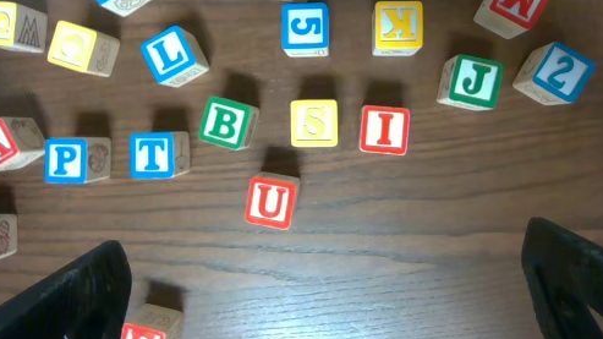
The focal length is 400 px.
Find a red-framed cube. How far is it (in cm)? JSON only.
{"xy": [383, 120], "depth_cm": 25.4}
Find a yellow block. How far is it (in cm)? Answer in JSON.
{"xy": [312, 111], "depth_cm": 25.8}
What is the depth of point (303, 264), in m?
0.29
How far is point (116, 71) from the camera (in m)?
0.30
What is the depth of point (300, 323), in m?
0.29
